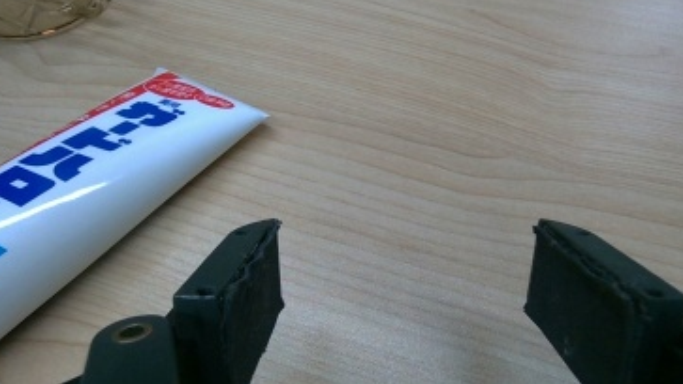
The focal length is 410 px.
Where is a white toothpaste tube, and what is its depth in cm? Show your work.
Location: (61, 202)
Endpoints: (39, 142), (119, 237)
Size in the image = sqrt((119 - 39)^2 + (237 - 142)^2) = 124 px
True size ≈ 4.0 cm
Distance from the camera = focal length * true size / size in the image = 410 * 4.0 / 124 = 13.2 cm
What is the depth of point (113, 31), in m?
0.212
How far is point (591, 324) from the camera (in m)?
0.075
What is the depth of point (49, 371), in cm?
12.4
